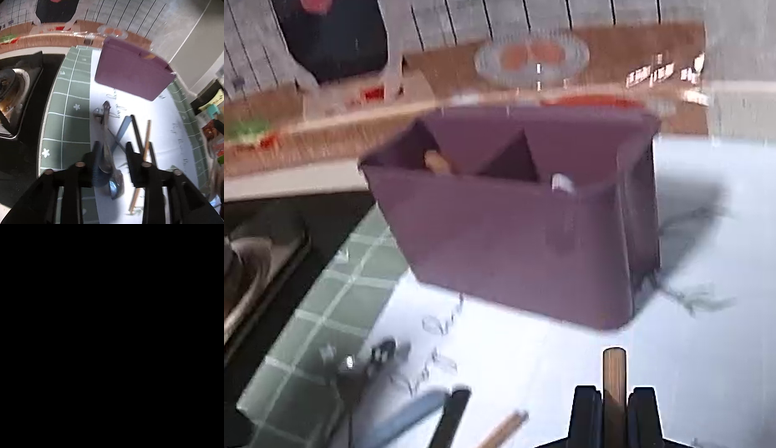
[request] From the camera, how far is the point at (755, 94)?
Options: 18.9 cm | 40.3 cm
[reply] 40.3 cm
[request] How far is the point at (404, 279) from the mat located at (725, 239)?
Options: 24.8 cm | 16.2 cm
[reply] 24.8 cm
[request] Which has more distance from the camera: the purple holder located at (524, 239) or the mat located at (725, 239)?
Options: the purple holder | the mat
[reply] the mat
